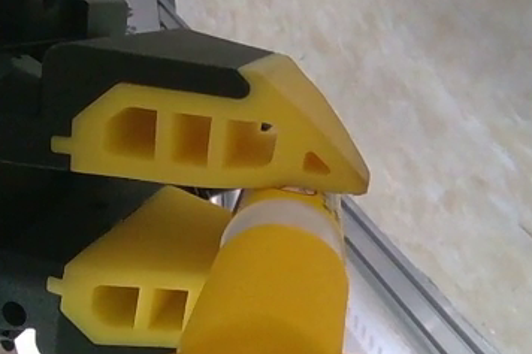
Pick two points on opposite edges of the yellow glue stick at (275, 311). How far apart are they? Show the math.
Actual size ≈ 2.3 cm
Edges: (198, 300), (344, 322)
Size in the image = √((344 - 198)² + (322 - 300)²) = 148 px
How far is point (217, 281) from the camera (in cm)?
9.4
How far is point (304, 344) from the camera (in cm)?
8.2
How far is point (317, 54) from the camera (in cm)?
40.5
